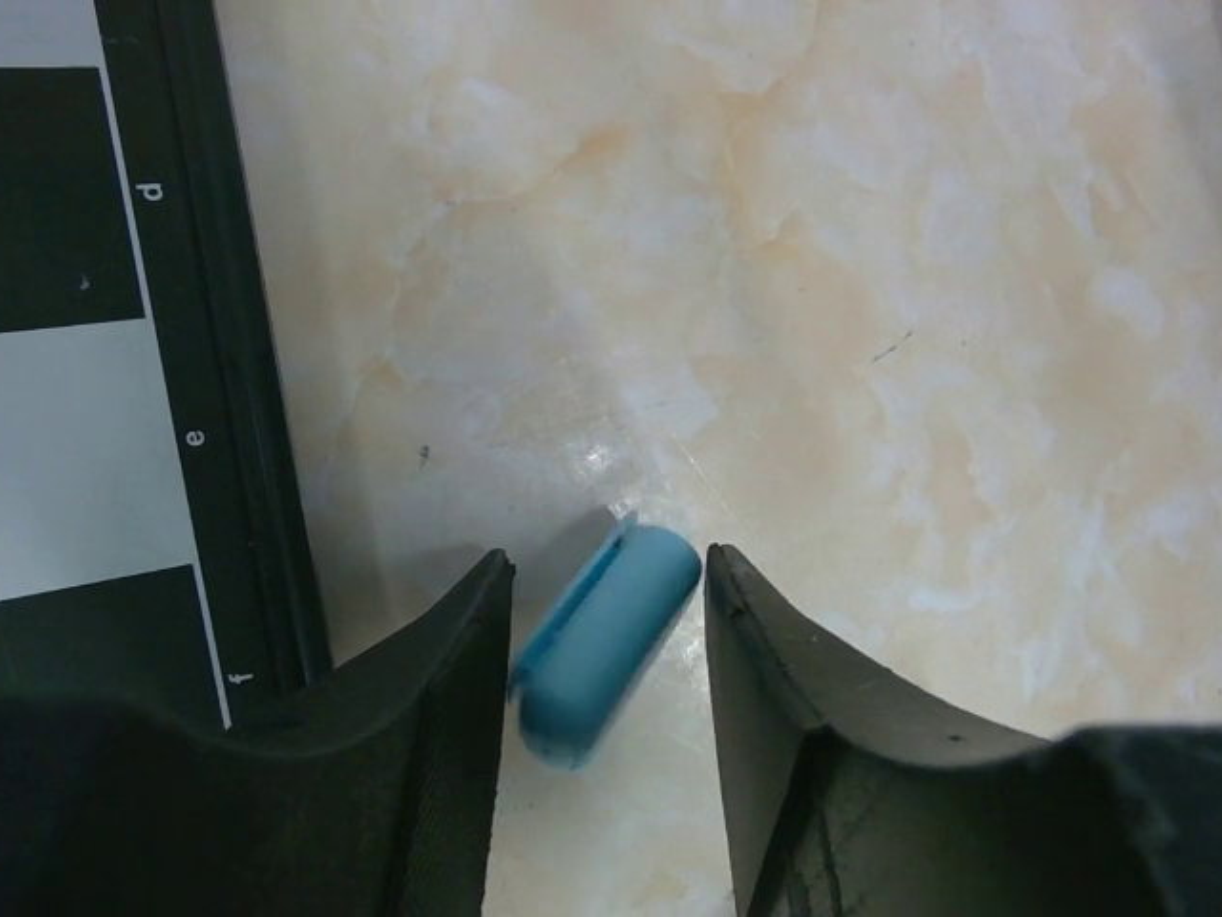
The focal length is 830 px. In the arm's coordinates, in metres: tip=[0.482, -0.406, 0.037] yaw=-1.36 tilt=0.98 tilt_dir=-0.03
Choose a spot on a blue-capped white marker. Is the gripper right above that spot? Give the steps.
Blue-capped white marker: pixel (613, 612)
Going straight down, the gripper lands at: (612, 565)
Offset right in the image ≈ -0.002 m
Offset up in the image ≈ -0.007 m
Image right, in the arm's axes = (cos(yaw), sin(yaw)) = (cos(-1.36), sin(-1.36)) = (0.209, -0.978)
Image up, in the arm's axes = (-sin(yaw), cos(yaw)) = (0.978, 0.209)
Move = offset right × image right + offset up × image up = -0.002 × (0.209, -0.978) + (-0.007) × (0.978, 0.209) = (-0.007, 0.000) m
Goal = tip + move = (0.482, -0.406) + (-0.007, 0.000) = (0.475, -0.406) m
Distance to move = √((-0.007)² + 0.000²) = 0.007 m
Lined up (within 0.02 m)? 0.007 < 0.02, so yes
